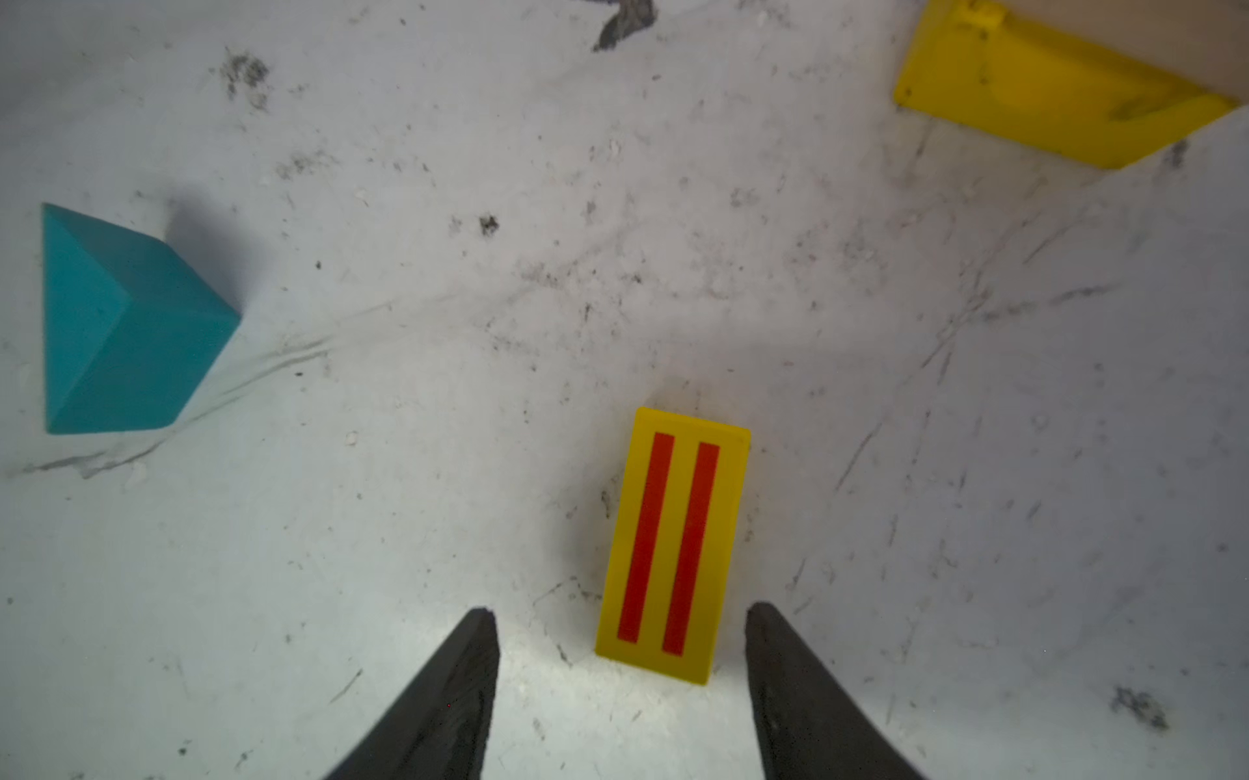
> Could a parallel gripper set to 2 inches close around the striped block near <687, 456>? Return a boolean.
True
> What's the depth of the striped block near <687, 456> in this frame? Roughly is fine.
Around 4 inches.
